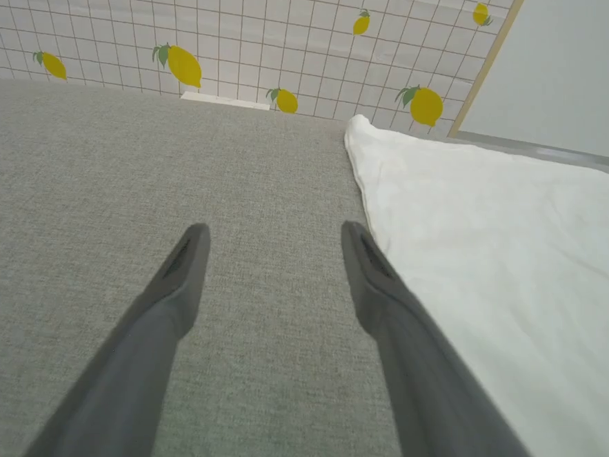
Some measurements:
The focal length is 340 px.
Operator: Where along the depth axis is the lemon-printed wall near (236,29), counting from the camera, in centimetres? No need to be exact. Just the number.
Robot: 72
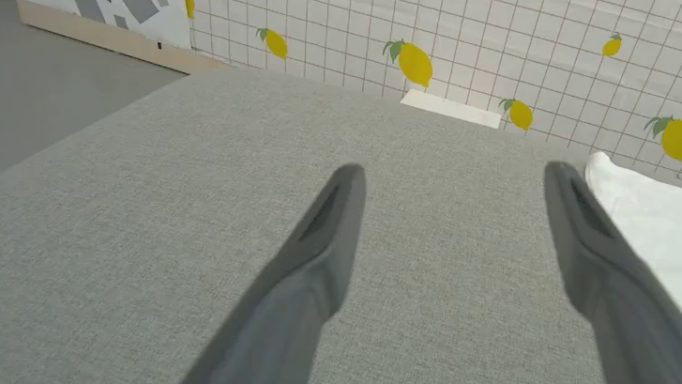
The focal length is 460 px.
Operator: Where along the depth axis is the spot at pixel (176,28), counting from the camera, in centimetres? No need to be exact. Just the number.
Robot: 123
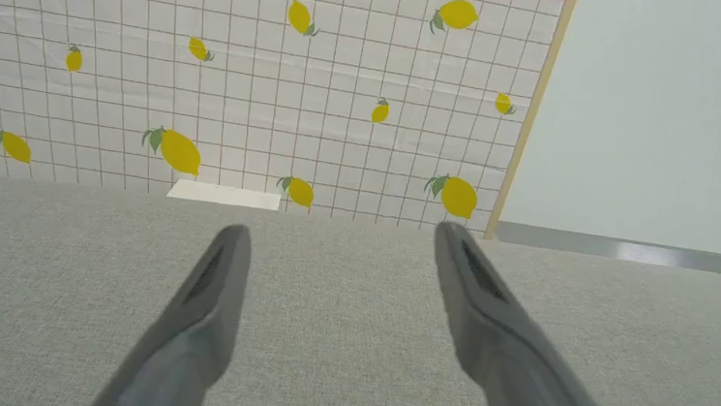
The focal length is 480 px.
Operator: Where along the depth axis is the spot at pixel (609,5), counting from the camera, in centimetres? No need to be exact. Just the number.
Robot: 105
